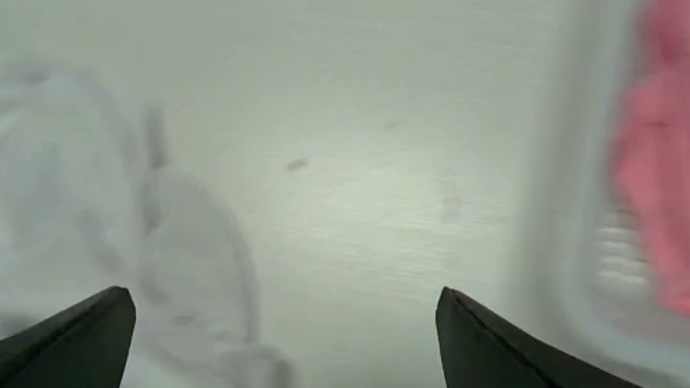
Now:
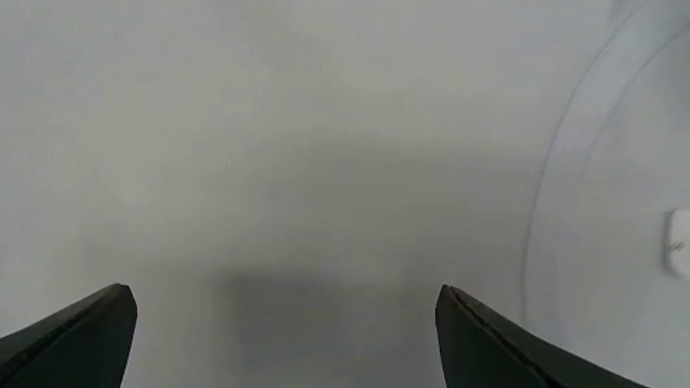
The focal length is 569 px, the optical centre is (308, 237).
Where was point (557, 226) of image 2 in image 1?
hidden
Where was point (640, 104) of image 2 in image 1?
hidden
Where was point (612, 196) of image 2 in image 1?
hidden
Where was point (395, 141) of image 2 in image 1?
[379, 326]
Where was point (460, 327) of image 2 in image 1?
on the gripper
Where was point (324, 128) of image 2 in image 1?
[343, 314]
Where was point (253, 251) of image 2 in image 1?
[298, 373]
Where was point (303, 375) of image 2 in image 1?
out of view
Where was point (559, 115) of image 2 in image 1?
hidden
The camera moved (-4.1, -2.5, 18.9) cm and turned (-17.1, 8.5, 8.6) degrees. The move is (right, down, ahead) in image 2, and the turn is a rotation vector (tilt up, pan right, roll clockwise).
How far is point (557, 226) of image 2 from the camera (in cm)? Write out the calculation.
Match in image 1: hidden, so can't triangulate
Depth ≈ 20.2 cm
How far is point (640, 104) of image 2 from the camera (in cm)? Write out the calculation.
Match in image 1: hidden, so can't triangulate
Depth ≈ 19.2 cm
